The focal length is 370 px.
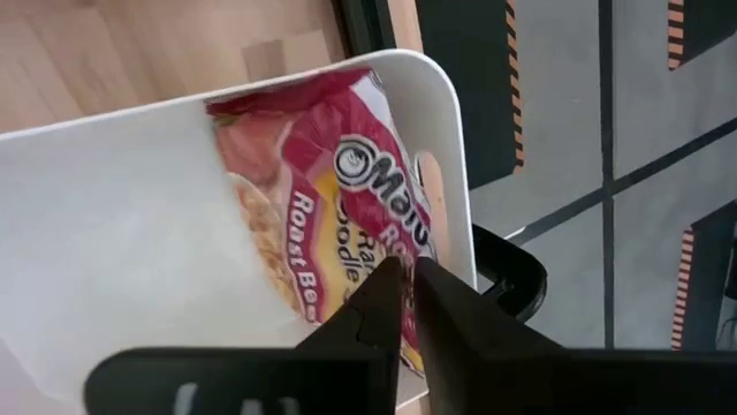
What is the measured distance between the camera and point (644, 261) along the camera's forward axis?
6.427ft

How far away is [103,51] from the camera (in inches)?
5.79

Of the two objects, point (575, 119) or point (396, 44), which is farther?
point (575, 119)

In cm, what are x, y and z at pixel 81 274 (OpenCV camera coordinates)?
(-13.0, 2.9, 16.2)

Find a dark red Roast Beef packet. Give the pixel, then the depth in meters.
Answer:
(334, 219), 0.124 meters

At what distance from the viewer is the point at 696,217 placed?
2060mm

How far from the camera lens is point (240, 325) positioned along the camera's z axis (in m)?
0.197

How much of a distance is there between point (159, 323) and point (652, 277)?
2525 millimetres

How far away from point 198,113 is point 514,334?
0.154 m

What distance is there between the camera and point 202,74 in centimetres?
16.3

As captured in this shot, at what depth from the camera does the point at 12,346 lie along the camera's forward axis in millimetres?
159

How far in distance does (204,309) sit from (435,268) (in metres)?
0.143

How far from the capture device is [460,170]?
0.128 metres

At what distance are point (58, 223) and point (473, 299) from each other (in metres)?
0.172

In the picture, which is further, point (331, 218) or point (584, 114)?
point (584, 114)

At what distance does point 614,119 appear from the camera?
155.8cm

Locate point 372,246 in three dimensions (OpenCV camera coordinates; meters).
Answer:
(0.000, 0.012, 0.117)

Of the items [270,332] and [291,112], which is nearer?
[291,112]
